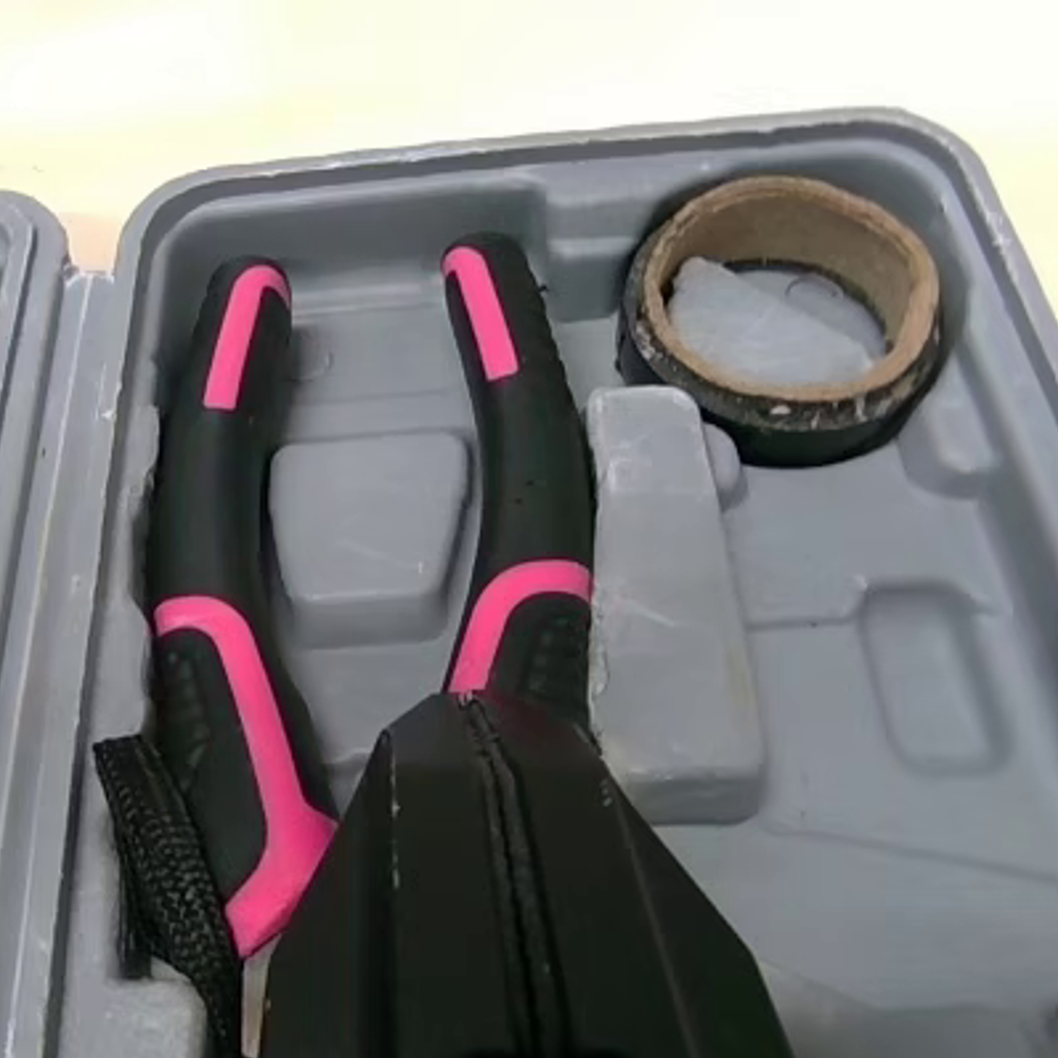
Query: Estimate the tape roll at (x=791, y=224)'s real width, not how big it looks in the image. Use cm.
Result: Approximately 3.9cm.
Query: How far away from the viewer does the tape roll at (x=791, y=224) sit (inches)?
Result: Approximately 5.4in.
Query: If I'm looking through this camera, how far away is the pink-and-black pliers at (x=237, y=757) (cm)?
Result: Approximately 10.6cm.
